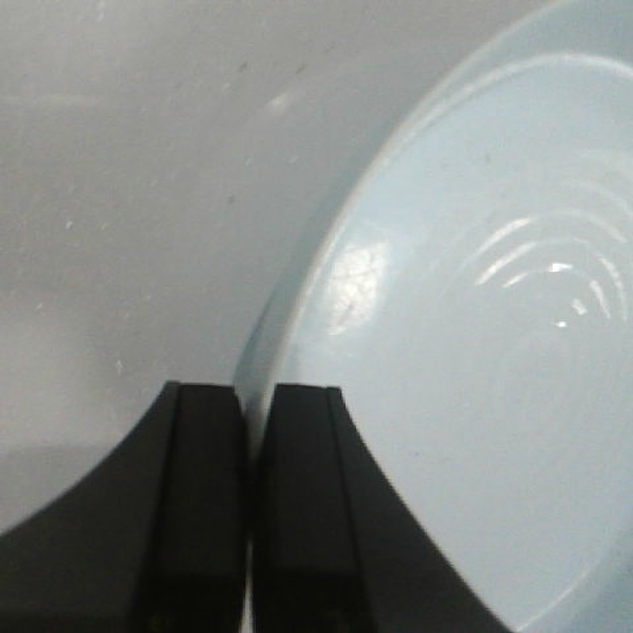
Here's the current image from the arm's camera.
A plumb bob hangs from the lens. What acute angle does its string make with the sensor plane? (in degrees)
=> 65°
